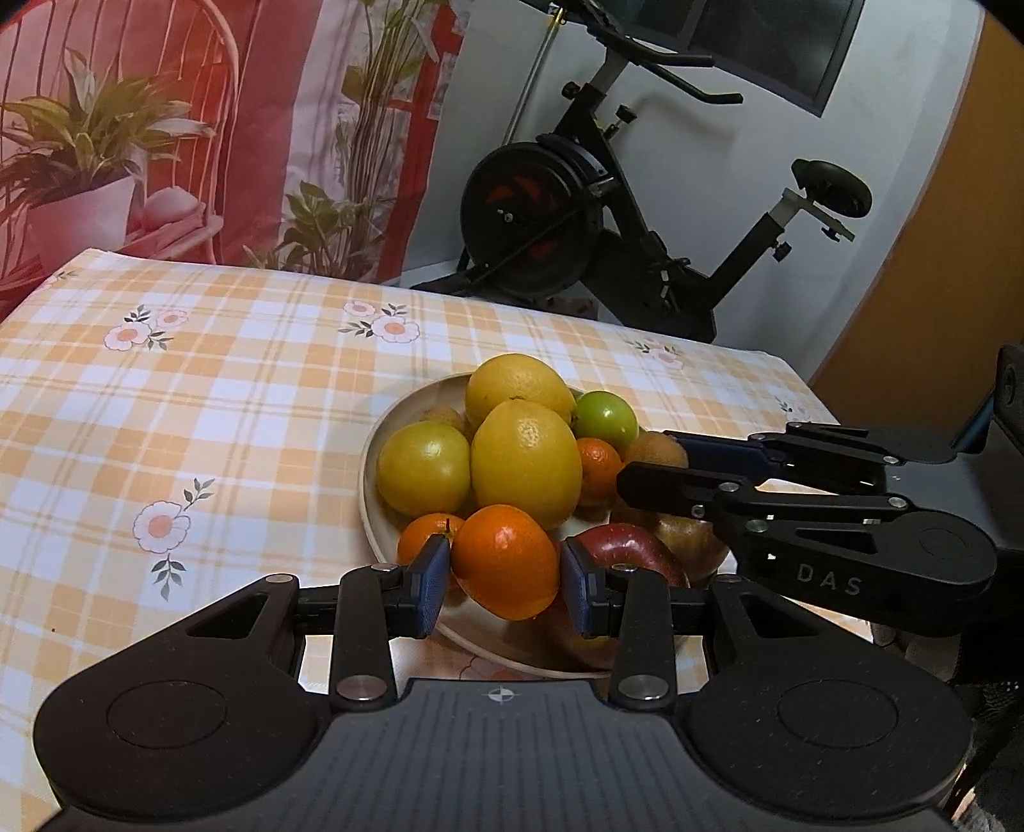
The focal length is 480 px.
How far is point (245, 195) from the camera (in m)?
0.54
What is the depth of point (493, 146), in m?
1.39
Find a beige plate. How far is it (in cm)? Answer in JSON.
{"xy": [520, 645], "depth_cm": 19.1}
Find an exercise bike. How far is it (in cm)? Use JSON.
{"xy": [535, 200], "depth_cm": 122.6}
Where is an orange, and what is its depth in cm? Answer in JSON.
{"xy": [503, 555], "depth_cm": 14.2}
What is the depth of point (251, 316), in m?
0.32
